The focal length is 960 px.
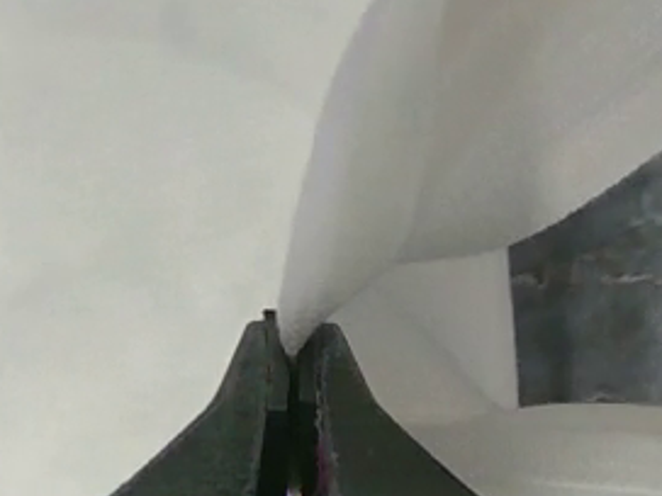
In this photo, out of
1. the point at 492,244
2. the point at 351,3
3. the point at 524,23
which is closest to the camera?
the point at 524,23

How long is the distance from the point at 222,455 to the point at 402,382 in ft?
0.519

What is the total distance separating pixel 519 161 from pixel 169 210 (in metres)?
0.102

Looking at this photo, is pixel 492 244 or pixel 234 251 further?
pixel 234 251

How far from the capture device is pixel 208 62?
0.837ft

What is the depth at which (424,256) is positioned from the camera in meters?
0.232

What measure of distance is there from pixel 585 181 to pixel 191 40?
11.0cm

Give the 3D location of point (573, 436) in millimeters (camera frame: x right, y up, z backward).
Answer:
(64, -50, -255)

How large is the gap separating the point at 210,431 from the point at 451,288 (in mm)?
158

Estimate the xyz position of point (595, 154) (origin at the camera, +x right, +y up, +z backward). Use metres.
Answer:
(0.059, 0.021, -0.215)

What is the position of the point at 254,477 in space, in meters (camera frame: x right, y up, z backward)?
(-0.007, -0.021, -0.087)

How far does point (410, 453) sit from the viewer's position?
0.307 ft

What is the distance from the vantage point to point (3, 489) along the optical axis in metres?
0.295

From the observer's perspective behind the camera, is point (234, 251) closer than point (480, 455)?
No

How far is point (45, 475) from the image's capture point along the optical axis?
0.963 feet

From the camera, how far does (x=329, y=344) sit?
0.432ft

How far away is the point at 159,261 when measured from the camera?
0.272 meters

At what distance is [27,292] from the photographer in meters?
0.276

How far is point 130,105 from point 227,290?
59mm

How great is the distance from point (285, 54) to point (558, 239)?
9.2 cm

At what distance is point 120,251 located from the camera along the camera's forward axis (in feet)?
0.891

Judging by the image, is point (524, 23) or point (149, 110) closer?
point (524, 23)

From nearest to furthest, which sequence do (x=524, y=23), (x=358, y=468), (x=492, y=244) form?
(x=358, y=468), (x=524, y=23), (x=492, y=244)
